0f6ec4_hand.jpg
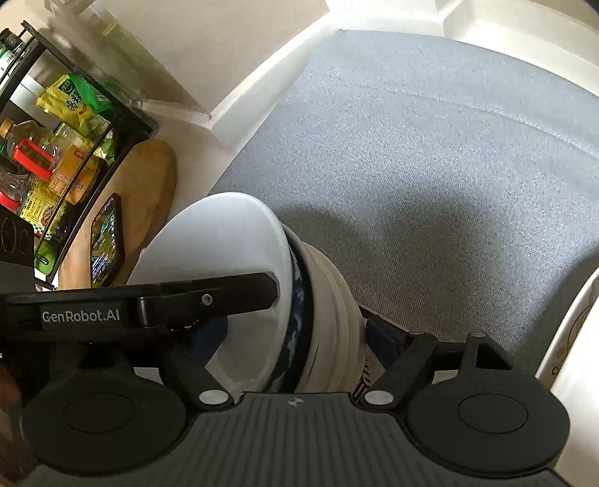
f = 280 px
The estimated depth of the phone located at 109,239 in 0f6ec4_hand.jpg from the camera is 0.285 m.
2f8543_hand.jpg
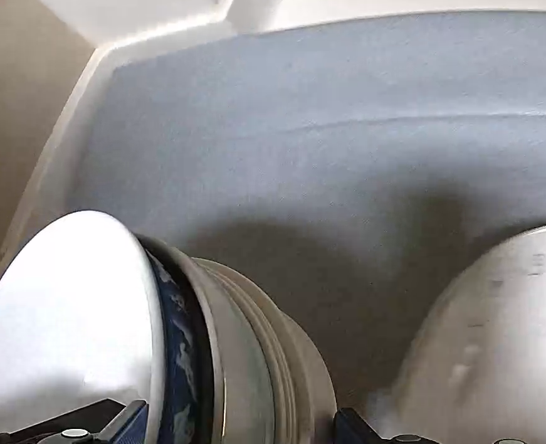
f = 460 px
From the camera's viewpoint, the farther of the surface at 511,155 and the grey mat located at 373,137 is the grey mat located at 373,137.
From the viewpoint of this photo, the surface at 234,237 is 0.275 m away.
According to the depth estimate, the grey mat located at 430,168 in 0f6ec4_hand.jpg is 0.163 m from the camera.
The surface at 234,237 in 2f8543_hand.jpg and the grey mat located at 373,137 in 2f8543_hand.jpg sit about 0.100 m from each other.
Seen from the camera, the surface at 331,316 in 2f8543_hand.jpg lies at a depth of 0.225 m.
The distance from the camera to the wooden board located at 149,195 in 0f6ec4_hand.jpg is 0.299 m.
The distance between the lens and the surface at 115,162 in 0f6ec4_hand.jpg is 0.406 m.
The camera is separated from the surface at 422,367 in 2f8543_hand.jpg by 0.191 m.
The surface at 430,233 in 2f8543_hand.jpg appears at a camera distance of 0.224 m.
